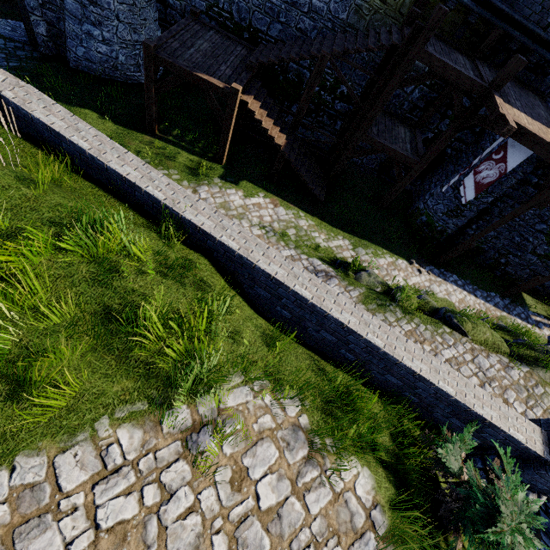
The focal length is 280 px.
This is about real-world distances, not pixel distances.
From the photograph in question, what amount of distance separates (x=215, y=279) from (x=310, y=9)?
13005 mm

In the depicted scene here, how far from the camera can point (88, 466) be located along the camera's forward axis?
107 inches

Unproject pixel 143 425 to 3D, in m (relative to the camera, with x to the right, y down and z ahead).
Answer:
(-1.45, 1.66, 3.03)

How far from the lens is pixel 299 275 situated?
484 centimetres

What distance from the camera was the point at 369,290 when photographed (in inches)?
393

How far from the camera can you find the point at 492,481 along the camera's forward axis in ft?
17.3

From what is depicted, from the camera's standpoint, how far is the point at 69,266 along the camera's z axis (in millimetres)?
3607

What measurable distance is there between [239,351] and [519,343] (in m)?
11.1

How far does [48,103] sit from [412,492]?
27.6ft

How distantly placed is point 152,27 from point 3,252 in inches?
521

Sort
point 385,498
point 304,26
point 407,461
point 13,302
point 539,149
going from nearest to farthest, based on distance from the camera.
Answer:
point 13,302, point 385,498, point 407,461, point 539,149, point 304,26

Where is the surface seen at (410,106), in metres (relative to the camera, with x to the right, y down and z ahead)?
(6.54, -8.16, 13.28)

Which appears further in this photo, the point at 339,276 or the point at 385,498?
the point at 339,276

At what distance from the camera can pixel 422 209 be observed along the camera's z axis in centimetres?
1396

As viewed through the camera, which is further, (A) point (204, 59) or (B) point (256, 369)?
(A) point (204, 59)

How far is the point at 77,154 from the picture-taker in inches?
187

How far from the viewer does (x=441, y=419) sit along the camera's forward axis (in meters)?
5.46

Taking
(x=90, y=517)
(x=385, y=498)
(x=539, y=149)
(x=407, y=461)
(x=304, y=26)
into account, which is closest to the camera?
(x=90, y=517)

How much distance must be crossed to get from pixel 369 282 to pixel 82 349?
30.2ft

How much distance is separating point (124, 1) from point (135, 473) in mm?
15001

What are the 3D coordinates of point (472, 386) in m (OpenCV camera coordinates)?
(3.56, 2.01, 4.97)

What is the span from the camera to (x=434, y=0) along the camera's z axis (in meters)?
10.4

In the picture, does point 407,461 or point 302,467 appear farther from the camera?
point 407,461
